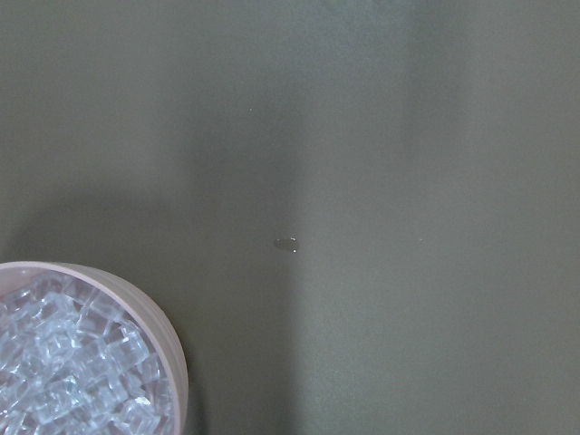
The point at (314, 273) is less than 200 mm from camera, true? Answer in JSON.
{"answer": false}

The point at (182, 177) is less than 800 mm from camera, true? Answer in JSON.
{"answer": true}

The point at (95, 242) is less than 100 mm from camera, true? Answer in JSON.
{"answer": false}

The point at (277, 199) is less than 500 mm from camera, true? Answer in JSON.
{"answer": true}

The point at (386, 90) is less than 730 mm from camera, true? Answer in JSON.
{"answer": true}

